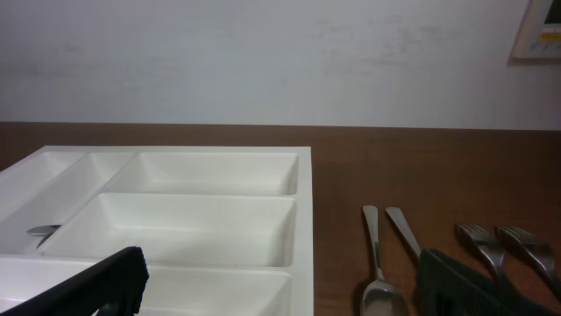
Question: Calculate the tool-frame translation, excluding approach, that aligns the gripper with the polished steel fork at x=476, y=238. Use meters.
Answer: 0.217 right, 0.139 down

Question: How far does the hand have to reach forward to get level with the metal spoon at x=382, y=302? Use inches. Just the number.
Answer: 4.3

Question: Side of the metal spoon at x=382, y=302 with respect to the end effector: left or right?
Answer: right

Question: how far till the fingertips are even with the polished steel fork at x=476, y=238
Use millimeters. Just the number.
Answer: 175

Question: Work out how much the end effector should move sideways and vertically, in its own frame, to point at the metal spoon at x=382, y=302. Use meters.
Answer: 0.095 right, 0.157 down

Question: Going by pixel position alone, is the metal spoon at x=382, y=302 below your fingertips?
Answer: yes

